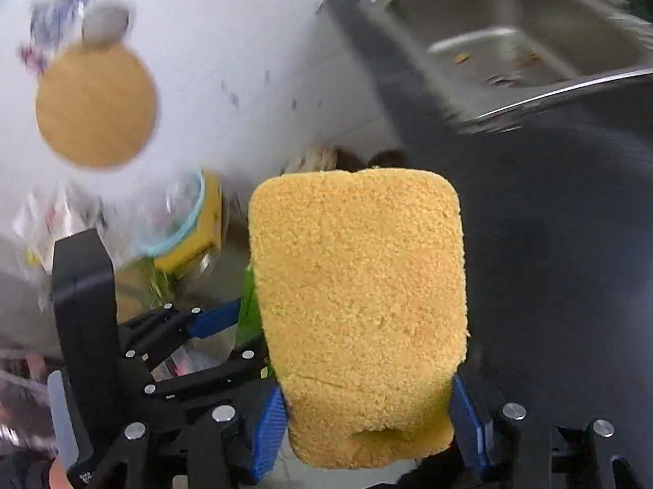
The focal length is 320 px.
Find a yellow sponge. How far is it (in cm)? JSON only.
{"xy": [363, 313], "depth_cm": 8.9}
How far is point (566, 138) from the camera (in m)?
0.197
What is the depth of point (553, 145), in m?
0.200
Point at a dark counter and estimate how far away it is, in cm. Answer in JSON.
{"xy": [599, 257], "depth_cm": 16.3}
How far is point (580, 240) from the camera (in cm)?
17.2
